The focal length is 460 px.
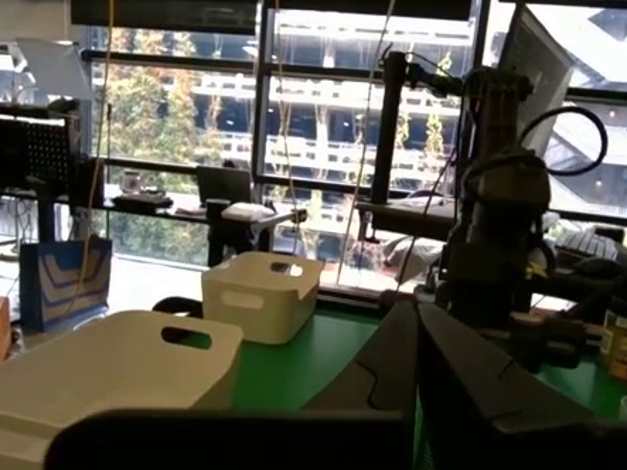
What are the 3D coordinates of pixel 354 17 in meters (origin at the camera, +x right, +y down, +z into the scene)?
(0.277, -1.434, 3.041)

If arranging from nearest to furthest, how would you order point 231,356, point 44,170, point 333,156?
point 231,356 < point 44,170 < point 333,156

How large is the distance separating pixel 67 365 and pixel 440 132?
273.4 centimetres

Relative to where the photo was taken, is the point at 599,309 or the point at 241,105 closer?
the point at 599,309

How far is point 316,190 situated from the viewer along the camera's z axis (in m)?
3.277

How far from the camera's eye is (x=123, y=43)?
138.82 inches

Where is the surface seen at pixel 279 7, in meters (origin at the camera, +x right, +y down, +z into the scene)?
(-0.221, -1.530, 3.155)

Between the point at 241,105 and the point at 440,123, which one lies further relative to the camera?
the point at 241,105

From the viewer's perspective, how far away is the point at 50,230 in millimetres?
2695

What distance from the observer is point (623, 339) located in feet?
1.926

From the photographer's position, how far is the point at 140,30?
3.476 metres

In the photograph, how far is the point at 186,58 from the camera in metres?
3.412

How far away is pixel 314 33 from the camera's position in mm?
3137

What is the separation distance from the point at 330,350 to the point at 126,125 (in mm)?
3429

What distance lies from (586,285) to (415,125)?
217.7 cm

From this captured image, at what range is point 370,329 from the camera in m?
0.709

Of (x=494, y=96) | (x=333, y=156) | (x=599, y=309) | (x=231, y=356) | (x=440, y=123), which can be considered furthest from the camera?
(x=333, y=156)

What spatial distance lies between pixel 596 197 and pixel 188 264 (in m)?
2.766

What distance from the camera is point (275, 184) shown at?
3.352 m

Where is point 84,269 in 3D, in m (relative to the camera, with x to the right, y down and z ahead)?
(-1.348, 0.208, 2.849)

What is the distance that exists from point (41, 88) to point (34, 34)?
471mm

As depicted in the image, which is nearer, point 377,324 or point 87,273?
point 377,324

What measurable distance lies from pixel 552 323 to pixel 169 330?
1.268 feet
